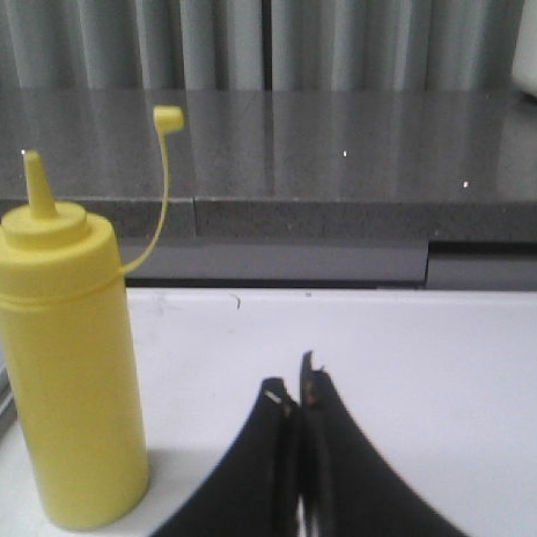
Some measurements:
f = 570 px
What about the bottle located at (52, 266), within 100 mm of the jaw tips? No.
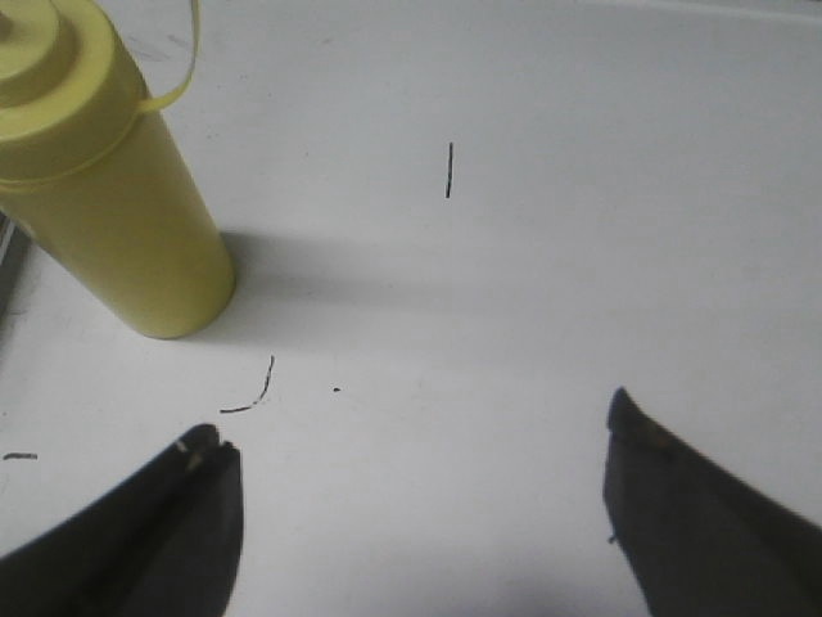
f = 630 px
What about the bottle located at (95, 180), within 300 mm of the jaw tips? Yes.
